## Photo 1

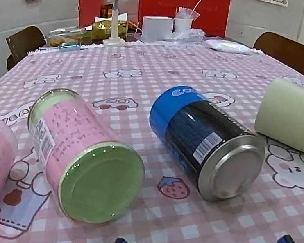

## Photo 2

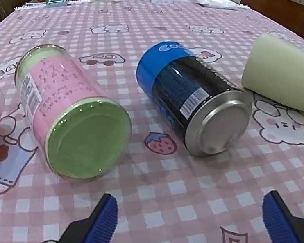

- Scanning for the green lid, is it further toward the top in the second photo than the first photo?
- yes
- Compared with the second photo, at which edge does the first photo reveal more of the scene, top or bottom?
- top
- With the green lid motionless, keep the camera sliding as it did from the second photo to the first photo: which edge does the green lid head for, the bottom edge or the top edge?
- the bottom edge
